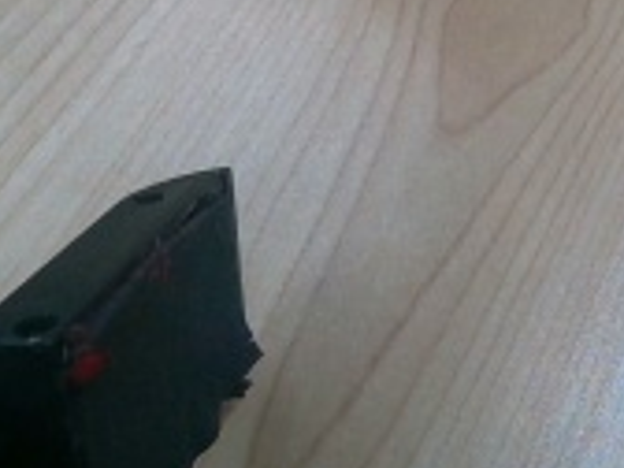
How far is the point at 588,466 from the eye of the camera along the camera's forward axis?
100 millimetres

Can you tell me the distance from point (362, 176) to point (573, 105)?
0.04 meters

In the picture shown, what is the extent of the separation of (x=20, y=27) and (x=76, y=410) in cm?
9.2

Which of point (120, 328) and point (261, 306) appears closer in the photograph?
point (120, 328)

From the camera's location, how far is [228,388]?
10.5cm

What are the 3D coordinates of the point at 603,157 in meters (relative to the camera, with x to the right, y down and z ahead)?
(0.046, -0.012, 0.121)

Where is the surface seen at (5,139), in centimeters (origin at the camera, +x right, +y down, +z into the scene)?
(-4.4, -1.4, 13.1)

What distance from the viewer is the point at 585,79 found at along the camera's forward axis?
12.8 centimetres

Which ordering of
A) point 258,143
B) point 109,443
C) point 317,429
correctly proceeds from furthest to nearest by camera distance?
point 258,143
point 317,429
point 109,443

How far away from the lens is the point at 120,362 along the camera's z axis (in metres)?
0.07

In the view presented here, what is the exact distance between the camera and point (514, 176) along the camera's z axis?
12.1 cm

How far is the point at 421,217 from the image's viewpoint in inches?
4.67

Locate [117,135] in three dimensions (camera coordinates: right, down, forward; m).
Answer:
(-0.028, -0.015, 0.129)

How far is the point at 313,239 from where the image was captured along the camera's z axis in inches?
4.67

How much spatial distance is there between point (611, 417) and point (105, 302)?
0.219 ft

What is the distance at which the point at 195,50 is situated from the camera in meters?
0.14

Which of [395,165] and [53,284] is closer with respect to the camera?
[53,284]

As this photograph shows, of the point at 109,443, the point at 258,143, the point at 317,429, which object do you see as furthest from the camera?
the point at 258,143

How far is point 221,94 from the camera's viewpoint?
0.13m

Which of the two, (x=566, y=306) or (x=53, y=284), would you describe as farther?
(x=566, y=306)

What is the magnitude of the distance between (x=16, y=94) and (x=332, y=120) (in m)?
0.05

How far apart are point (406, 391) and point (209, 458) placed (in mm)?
26
